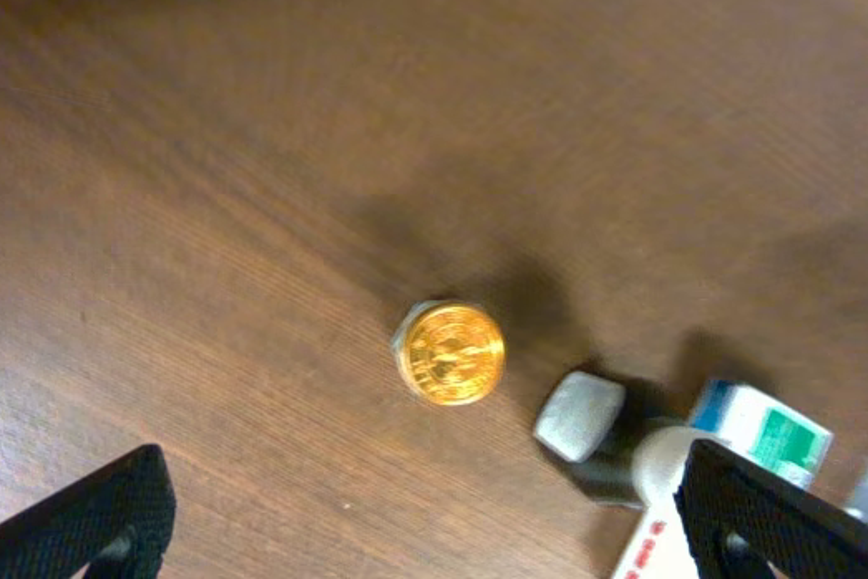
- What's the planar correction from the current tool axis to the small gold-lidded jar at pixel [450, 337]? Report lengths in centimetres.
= right by 0.7, down by 3.9
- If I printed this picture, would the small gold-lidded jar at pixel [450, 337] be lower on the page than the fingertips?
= Nope.
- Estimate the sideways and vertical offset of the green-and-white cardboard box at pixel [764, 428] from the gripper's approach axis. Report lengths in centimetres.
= right by 15.4, down by 9.8
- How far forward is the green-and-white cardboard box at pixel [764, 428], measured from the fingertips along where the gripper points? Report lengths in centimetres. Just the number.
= 12.2
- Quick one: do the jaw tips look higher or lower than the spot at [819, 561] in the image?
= Higher.
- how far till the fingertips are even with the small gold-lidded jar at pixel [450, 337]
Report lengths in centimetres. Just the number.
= 10.8
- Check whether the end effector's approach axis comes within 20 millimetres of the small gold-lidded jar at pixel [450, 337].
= Nope.
